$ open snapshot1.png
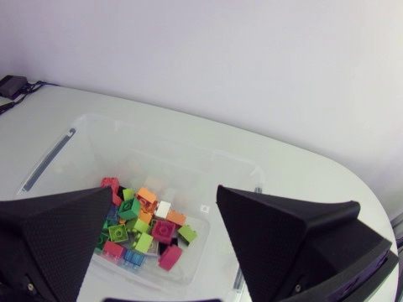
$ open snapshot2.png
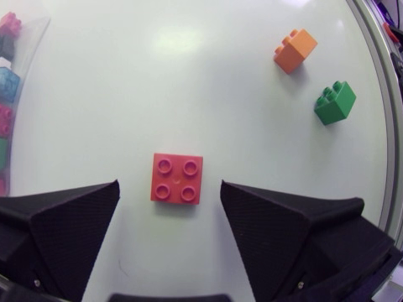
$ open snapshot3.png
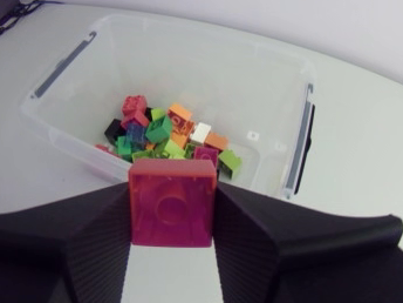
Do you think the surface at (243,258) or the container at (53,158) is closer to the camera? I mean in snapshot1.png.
the surface at (243,258)
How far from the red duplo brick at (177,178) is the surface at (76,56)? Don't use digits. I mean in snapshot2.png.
fifteen centimetres
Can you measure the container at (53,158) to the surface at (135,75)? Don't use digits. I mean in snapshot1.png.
thirty-eight centimetres
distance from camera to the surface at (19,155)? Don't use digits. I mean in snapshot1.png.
thirty-six centimetres
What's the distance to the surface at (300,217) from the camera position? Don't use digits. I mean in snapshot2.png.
five centimetres
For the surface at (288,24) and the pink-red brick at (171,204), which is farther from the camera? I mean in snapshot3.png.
the surface at (288,24)
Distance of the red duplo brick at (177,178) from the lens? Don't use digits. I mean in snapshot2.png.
twelve centimetres
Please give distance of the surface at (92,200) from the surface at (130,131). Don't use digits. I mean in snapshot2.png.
eight centimetres
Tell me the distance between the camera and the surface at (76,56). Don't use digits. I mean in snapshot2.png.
thirteen centimetres
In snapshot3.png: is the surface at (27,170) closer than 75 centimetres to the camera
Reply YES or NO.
YES
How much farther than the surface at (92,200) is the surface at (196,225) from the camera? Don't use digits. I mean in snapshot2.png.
seven centimetres
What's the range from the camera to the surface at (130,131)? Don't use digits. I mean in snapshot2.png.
fourteen centimetres
